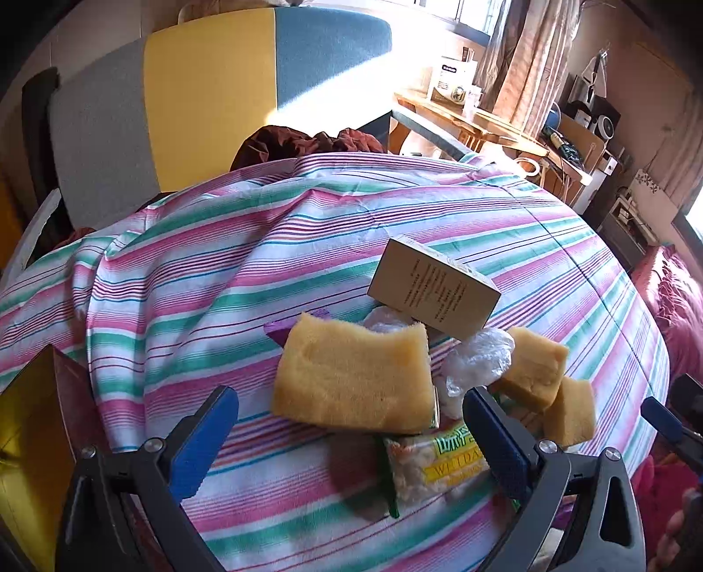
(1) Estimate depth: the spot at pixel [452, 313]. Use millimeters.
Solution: 196 millimetres
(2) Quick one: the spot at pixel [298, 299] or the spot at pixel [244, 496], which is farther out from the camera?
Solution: The spot at pixel [298, 299]
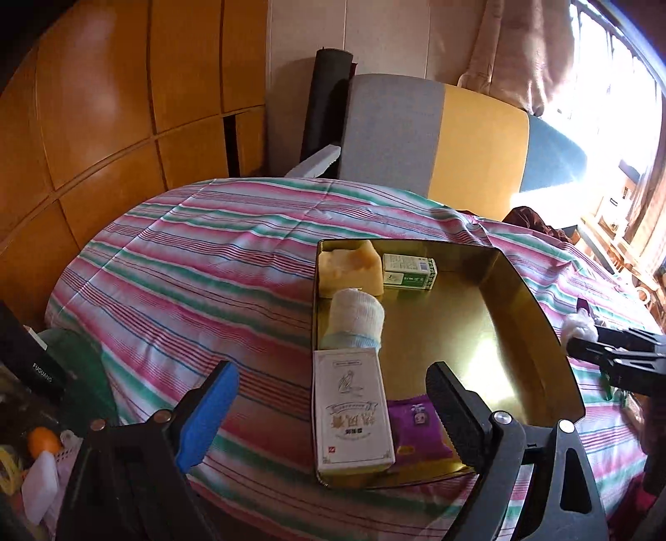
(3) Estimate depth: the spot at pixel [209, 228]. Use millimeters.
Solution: 433 millimetres
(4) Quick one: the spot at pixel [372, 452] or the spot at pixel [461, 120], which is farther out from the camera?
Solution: The spot at pixel [461, 120]
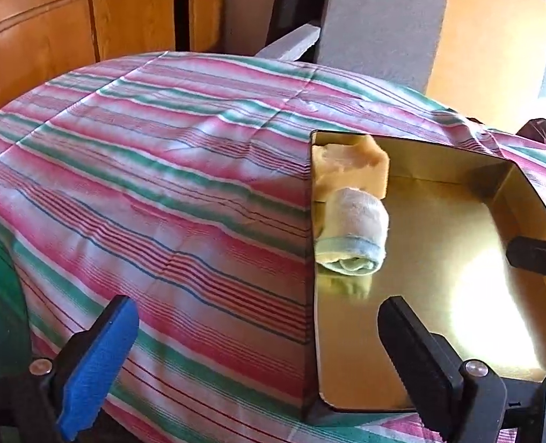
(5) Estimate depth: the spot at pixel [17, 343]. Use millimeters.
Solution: 203 millimetres
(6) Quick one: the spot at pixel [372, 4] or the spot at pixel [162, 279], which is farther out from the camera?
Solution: The spot at pixel [372, 4]
